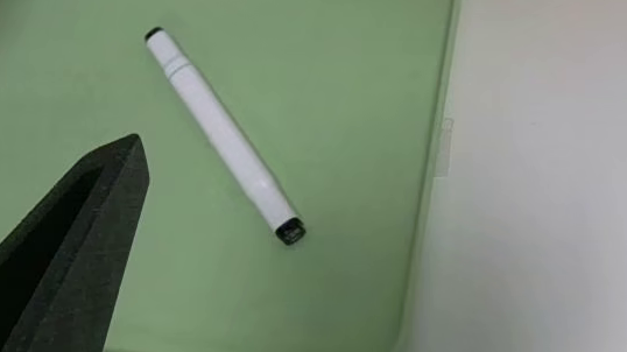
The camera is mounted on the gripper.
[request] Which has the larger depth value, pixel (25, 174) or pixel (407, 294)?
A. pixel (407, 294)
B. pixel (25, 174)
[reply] B. pixel (25, 174)
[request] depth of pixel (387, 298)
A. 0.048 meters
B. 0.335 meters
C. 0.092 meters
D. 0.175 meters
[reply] B. 0.335 meters
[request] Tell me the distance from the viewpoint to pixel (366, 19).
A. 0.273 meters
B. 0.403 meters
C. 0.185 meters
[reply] B. 0.403 meters
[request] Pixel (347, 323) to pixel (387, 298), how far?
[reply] 0.021 meters
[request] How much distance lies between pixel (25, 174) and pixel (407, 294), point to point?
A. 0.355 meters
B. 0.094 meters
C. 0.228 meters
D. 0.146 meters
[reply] C. 0.228 meters
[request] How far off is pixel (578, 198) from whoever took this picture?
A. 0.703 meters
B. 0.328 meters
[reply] B. 0.328 meters
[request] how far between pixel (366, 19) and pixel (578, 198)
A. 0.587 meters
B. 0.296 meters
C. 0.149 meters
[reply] C. 0.149 meters
